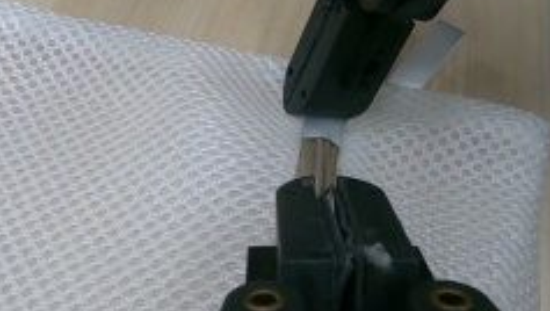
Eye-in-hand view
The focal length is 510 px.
- distance camera to the zipper seen at 319,158: 15.0 cm
- the point at 135,33 depth beyond the point at 330,275: 9.7 cm
- camera depth of the point at 80,45: 17.0 cm
- farther from lens, the point at 446,184 or the point at 140,45: the point at 140,45
